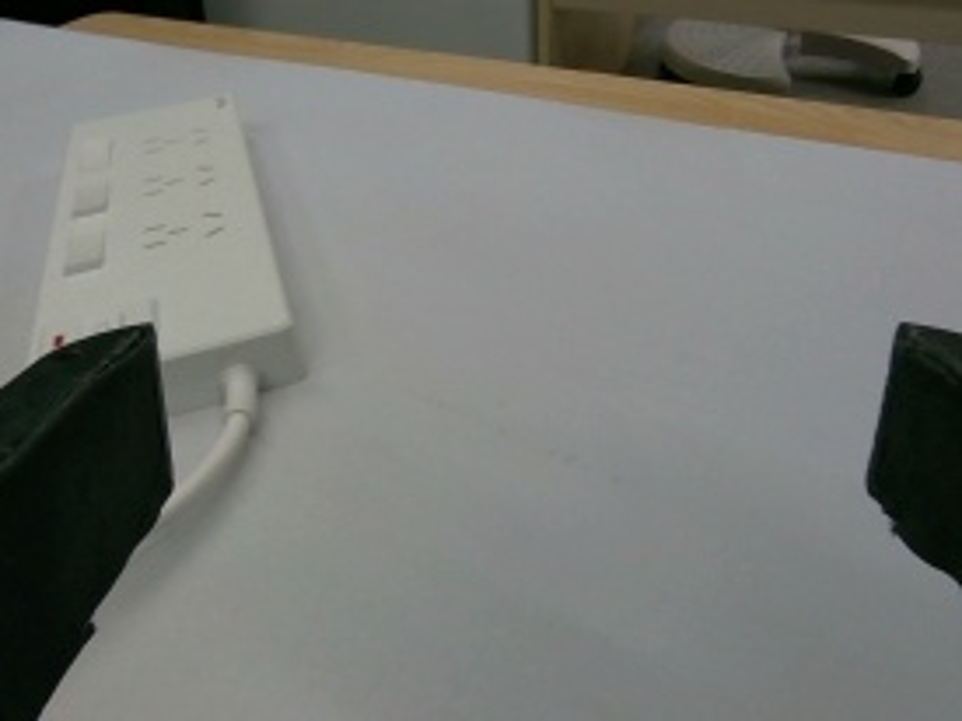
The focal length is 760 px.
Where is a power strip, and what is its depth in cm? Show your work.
Location: (159, 239)
Endpoints: (42, 290), (266, 234)
Span in pixels = sqrt((266 - 42)**2 + (290 - 234)**2) = 231 px
Physical span ~ 8.3 cm
Depth = focal length * physical span / span in pixels = 760 * 8.3 / 231 = 27.3 cm
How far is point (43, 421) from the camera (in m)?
0.070
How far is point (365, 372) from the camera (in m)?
0.264
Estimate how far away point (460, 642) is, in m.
0.185
